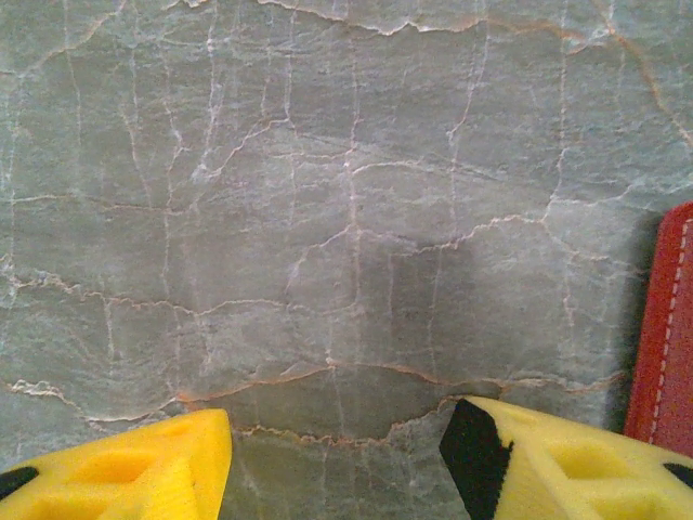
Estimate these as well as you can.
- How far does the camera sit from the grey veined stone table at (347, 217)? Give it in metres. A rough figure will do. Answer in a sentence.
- The distance from the camera to the grey veined stone table at (347, 217) is 0.10 metres.
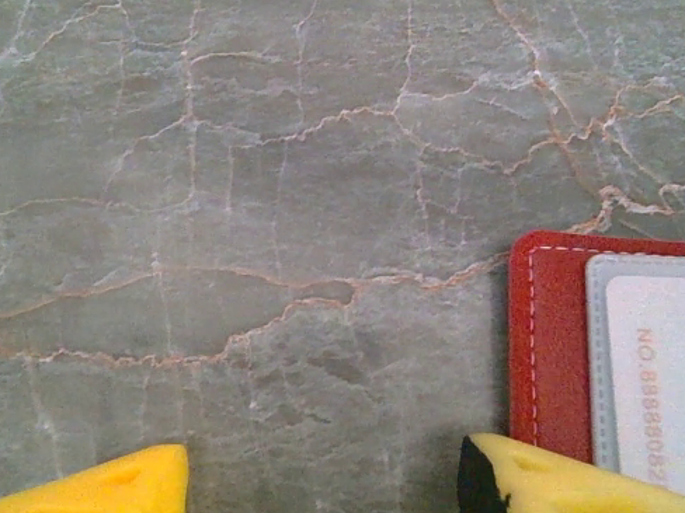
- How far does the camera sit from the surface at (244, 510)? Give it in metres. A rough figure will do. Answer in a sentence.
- The distance from the camera to the surface at (244, 510) is 0.09 metres.
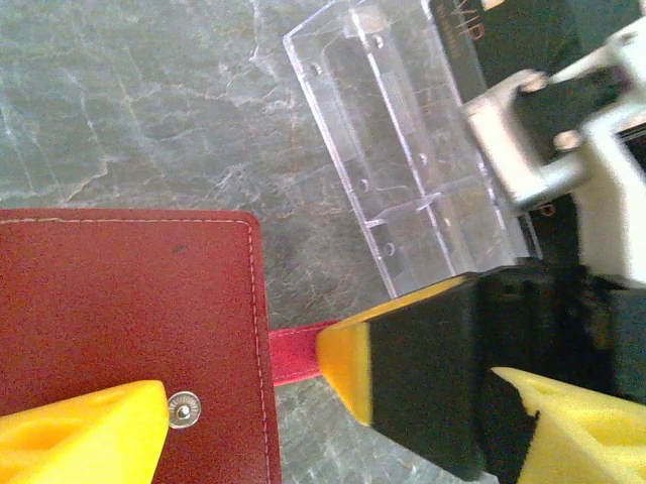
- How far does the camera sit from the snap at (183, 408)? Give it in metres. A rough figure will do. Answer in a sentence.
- The distance from the camera to the snap at (183, 408) is 0.10 metres.
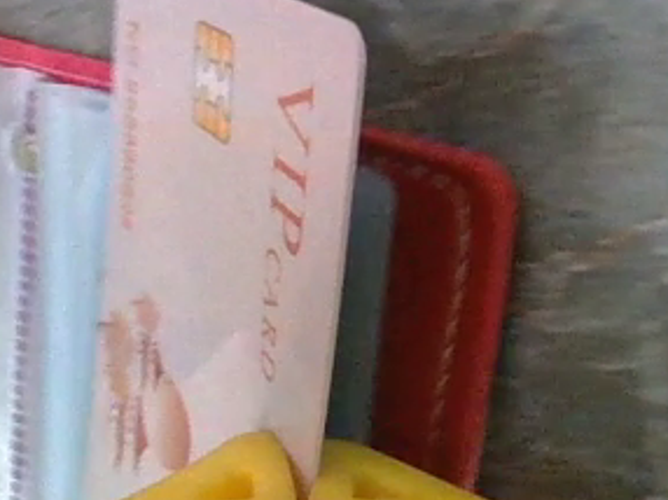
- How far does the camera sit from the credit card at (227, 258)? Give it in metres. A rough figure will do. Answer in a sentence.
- The distance from the camera to the credit card at (227, 258) is 0.10 metres.
